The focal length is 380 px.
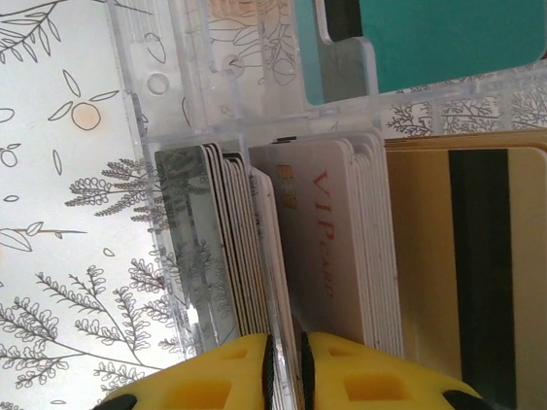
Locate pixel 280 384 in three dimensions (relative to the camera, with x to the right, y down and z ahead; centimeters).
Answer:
(0.2, 4.4, 9.2)

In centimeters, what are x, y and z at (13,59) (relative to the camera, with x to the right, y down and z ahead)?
(-8.5, -4.7, 12.5)

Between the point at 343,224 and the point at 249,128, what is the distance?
7.5 centimetres

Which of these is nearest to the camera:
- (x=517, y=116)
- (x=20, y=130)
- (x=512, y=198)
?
(x=512, y=198)

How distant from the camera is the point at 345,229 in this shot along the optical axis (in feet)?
0.271

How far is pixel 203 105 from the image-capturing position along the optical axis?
140mm

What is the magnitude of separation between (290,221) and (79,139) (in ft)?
0.272

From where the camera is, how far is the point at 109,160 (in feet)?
0.445

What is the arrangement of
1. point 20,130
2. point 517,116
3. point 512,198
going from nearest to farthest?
point 512,198 → point 20,130 → point 517,116

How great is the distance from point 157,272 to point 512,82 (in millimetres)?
177

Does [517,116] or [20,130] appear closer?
[20,130]

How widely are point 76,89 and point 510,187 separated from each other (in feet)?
0.435

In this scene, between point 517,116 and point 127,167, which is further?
point 517,116

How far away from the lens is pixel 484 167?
0.079m

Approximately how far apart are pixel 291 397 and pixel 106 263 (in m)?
0.087

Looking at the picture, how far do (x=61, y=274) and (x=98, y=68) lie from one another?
74mm

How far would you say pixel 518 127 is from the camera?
0.174 meters

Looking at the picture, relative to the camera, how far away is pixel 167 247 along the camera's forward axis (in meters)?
0.145

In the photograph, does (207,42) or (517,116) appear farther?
(517,116)

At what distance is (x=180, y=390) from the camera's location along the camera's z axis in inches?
2.68

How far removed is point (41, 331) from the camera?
0.455 ft

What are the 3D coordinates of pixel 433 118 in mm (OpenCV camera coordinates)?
(70, -38, 163)

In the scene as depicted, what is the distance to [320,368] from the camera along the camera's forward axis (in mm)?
71
